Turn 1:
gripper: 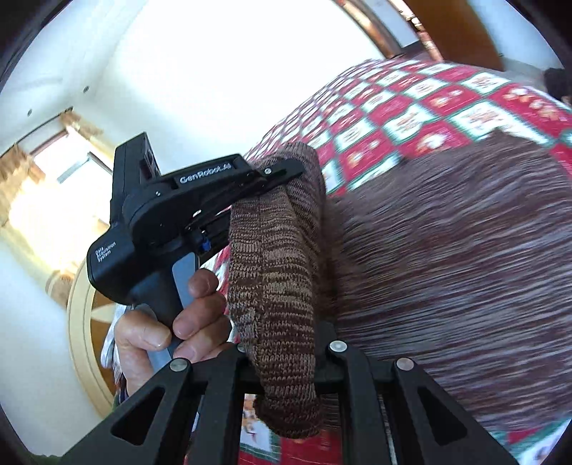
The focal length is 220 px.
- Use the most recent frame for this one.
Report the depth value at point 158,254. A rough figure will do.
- about 4 in
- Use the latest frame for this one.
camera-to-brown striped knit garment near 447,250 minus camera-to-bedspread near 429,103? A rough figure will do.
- about -5 in
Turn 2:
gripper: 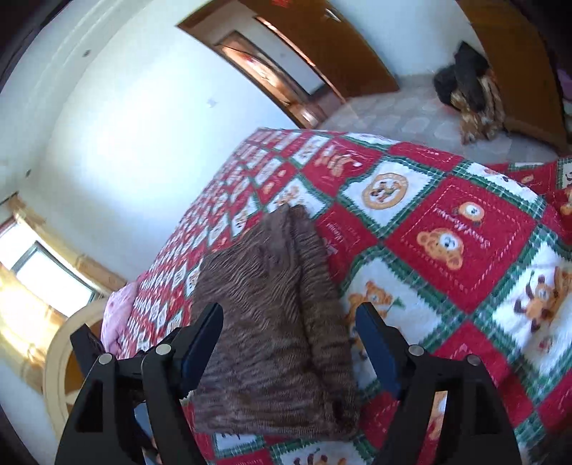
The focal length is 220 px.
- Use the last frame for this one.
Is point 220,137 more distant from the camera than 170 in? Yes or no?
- no
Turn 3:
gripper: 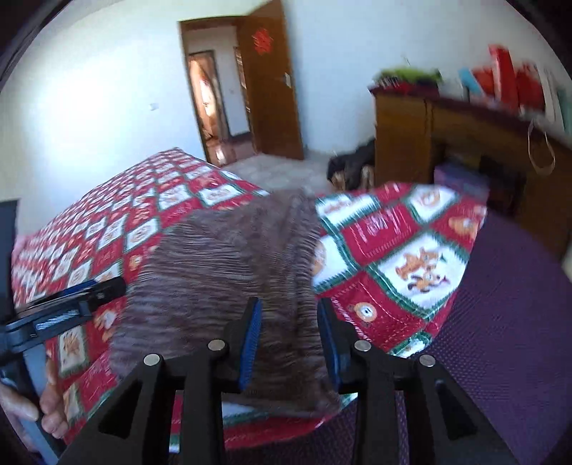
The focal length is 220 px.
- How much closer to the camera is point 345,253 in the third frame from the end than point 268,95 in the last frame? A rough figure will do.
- 74 in
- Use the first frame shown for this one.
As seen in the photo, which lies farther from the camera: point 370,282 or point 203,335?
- point 370,282
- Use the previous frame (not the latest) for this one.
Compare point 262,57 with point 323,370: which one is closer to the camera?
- point 323,370
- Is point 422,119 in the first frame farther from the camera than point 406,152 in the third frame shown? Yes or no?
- no
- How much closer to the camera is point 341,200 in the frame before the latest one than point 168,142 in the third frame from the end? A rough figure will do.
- 73 in
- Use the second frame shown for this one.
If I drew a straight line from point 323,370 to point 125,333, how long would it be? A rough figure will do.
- about 57 in
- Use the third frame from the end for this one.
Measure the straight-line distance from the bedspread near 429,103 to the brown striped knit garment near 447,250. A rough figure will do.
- about 11 in
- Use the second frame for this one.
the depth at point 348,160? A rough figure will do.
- about 11 in
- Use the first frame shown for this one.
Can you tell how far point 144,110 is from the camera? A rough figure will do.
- about 70 in
